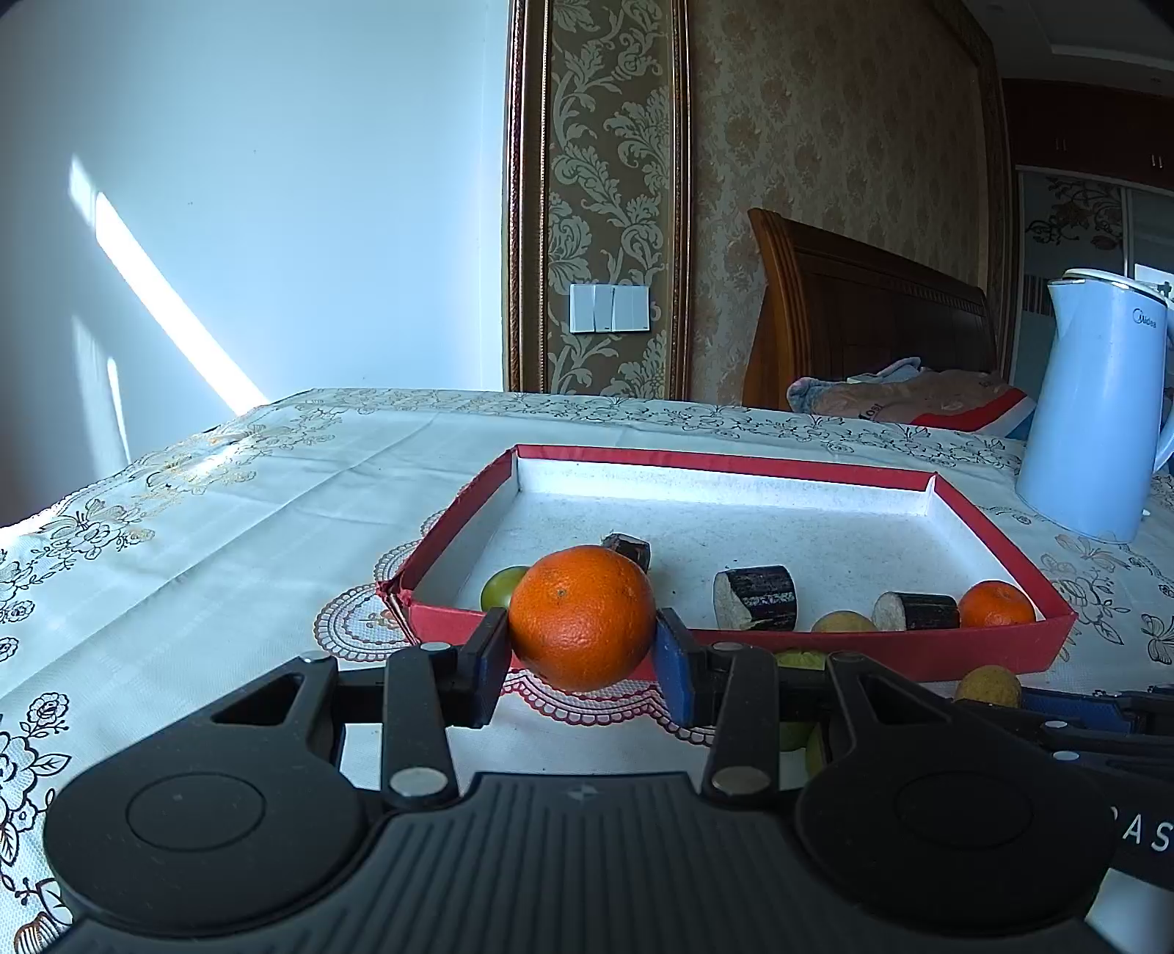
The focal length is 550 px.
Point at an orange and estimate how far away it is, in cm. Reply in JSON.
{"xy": [580, 607], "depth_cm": 13.9}
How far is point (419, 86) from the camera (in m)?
0.73
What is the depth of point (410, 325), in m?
0.88
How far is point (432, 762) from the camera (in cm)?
6.4
